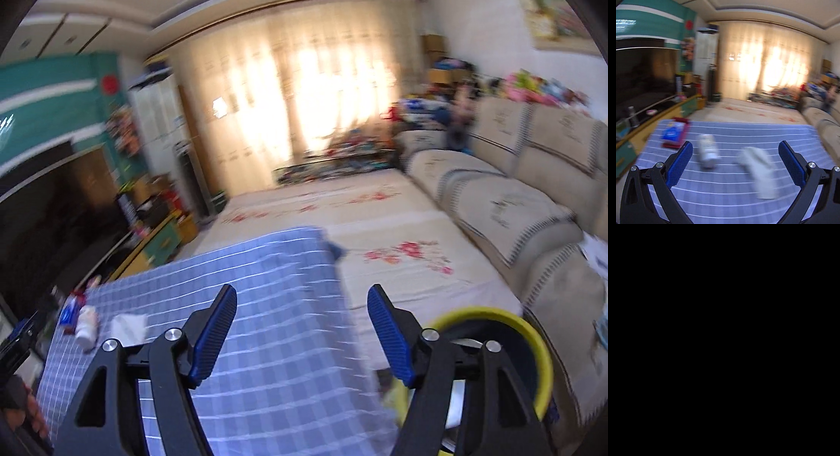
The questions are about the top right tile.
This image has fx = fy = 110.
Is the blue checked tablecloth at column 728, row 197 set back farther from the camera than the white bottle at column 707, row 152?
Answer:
no
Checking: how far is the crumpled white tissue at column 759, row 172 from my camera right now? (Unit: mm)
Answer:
207 millimetres
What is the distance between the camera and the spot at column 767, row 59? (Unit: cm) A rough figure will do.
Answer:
227 centimetres
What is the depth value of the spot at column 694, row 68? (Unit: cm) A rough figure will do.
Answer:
219 centimetres
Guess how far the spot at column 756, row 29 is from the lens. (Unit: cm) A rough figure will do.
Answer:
201 centimetres
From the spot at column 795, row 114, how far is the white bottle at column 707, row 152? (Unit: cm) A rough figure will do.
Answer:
221 centimetres
